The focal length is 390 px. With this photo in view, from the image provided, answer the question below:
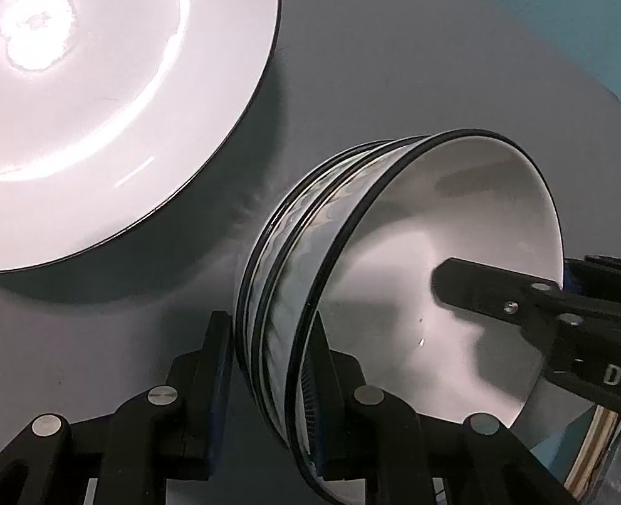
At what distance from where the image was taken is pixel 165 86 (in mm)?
123

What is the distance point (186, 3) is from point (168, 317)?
12.5 centimetres

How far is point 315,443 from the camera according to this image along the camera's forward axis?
75 millimetres

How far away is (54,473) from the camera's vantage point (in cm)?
4.9

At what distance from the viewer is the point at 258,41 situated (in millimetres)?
101

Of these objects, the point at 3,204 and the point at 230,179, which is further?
the point at 230,179

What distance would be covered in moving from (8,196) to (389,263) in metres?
0.141

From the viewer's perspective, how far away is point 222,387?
8.7 cm

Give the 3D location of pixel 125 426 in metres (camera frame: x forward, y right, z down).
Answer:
(0.064, -0.035, 0.035)

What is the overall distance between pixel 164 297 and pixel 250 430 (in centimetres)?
8.0

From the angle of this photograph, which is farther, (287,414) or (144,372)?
(144,372)

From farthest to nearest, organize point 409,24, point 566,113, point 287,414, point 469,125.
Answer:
point 566,113, point 469,125, point 409,24, point 287,414

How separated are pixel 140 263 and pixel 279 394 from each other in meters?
0.084

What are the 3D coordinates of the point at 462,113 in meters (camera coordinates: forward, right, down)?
(0.203, 0.091, -0.078)

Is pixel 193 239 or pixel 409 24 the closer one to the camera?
pixel 193 239

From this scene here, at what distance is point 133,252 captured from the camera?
0.460 feet

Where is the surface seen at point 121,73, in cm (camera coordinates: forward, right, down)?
(12.0, -6.9, -6.6)

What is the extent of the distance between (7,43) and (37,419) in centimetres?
13.4

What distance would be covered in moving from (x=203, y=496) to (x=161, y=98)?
192 millimetres

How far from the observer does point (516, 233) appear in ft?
0.389

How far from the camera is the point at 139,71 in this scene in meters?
0.122

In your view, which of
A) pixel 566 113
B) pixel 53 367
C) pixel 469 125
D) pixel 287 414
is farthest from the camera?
pixel 566 113

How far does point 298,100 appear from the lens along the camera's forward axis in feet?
0.525
